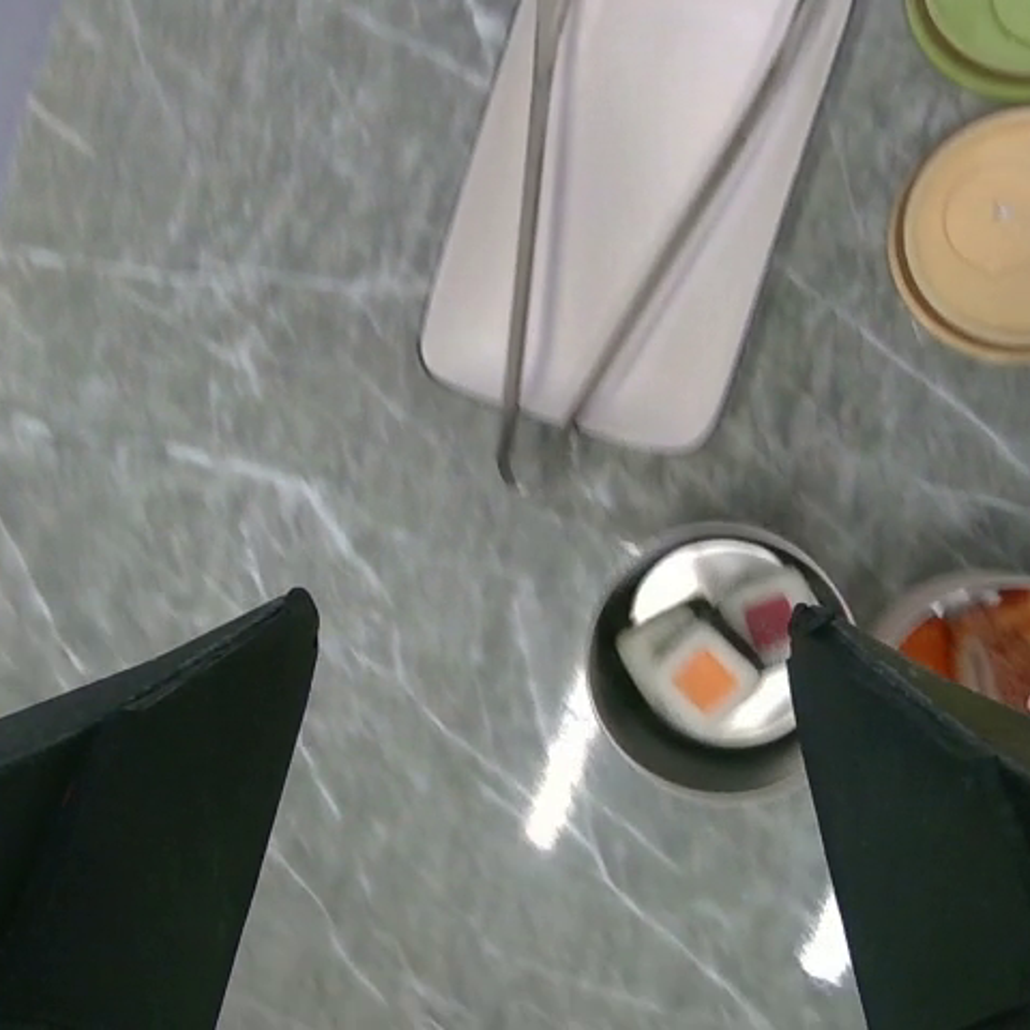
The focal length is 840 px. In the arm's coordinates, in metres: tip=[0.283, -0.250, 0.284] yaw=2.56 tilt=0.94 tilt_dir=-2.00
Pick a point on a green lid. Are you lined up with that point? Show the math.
Green lid: at (1007, 37)
Where the gripper would land, going straight down: (686, 580)
Error right in the picture: about 0.145 m
Error up in the picture: about 0.247 m
Picture right, in the arm's axes = (cos(yaw), sin(yaw)) = (cos(2.56), sin(2.56)) = (-0.836, 0.549)
Picture up, in the arm's axes = (-sin(yaw), cos(yaw)) = (-0.549, -0.836)
Move = error right * picture right + error up * picture up = 0.145 * (-0.836, 0.549) + 0.247 * (-0.549, -0.836) = (-0.257, -0.127) m
Goal = tip + move = (0.283, -0.250) + (-0.257, -0.127) = (0.026, -0.377) m
Length of the move = sqrt((-0.257)^2 + (-0.127)^2) = 0.287 m
Lined up (within 0.02 m)? 0.287 >= 0.02, so no
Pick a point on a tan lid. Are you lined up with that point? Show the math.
Tan lid: at (1026, 230)
Where the gripper would land, going straight down: (686, 580)
Error right in the picture: about 0.152 m
Error up in the picture: about 0.158 m
Picture right, in the arm's axes = (cos(yaw), sin(yaw)) = (cos(2.56), sin(2.56)) = (-0.836, 0.549)
Picture up, in the arm's axes = (-sin(yaw), cos(yaw)) = (-0.549, -0.836)
Move = error right * picture right + error up * picture up = 0.152 * (-0.836, 0.549) + 0.158 * (-0.549, -0.836) = (-0.214, -0.049) m
Goal = tip + move = (0.283, -0.250) + (-0.214, -0.049) = (0.069, -0.299) m
Length of the move = sqrt((-0.214)^2 + (-0.049)^2) = 0.220 m
Lined up (within 0.02 m)? 0.220 >= 0.02, so no
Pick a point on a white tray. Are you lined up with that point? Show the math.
White tray: at (655, 84)
Where the gripper would land, going straight down: (686, 580)
Error right in the picture: about -0.015 m
Error up in the picture: about 0.241 m
Picture right, in the arm's axes = (cos(yaw), sin(yaw)) = (cos(2.56), sin(2.56)) = (-0.836, 0.549)
Picture up, in the arm's axes = (-sin(yaw), cos(yaw)) = (-0.549, -0.836)
Move = error right * picture right + error up * picture up = -0.015 * (-0.836, 0.549) + 0.241 * (-0.549, -0.836) = (-0.120, -0.210) m
Goal = tip + move = (0.283, -0.250) + (-0.120, -0.210) = (0.163, -0.460) m
Length of the move = sqrt((-0.120)^2 + (-0.210)^2) = 0.242 m
Lined up (within 0.02 m)? 0.242 >= 0.02, so no
